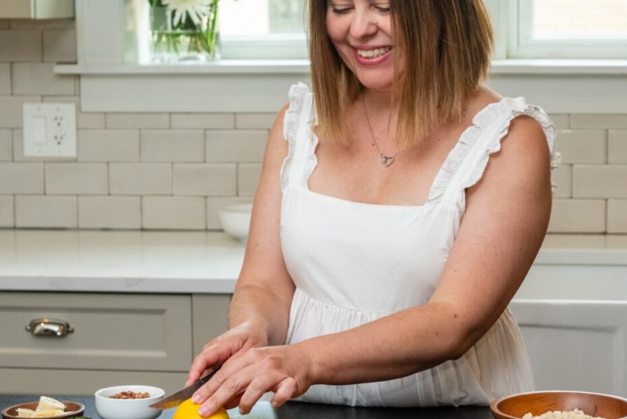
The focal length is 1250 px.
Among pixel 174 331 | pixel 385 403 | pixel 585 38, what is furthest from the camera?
pixel 585 38

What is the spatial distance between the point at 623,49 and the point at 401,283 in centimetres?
173

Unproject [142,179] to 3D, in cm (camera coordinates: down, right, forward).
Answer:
(-9, -49, 361)

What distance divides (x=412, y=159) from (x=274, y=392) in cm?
56

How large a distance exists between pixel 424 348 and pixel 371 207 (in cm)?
31

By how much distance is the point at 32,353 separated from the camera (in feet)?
9.60

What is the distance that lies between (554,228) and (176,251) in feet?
3.43

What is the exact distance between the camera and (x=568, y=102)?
3.37 meters

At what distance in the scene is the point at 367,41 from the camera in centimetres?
203

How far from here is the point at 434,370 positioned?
6.65 feet

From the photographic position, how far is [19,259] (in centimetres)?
311

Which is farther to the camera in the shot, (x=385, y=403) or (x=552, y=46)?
(x=552, y=46)

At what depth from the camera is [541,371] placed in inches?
108

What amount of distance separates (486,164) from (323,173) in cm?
31

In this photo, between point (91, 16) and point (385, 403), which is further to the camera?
point (91, 16)

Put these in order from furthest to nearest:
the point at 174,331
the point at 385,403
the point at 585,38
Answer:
the point at 585,38
the point at 174,331
the point at 385,403

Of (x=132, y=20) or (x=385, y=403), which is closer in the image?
(x=385, y=403)

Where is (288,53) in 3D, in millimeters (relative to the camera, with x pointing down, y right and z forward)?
(-455, -73, 3657)

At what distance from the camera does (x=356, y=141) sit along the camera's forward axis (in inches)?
85.1

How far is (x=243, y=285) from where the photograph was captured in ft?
7.13

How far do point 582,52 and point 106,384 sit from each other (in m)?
1.63

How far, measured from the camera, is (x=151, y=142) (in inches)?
141

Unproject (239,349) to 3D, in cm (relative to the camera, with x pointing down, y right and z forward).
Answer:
(21, -11, 184)
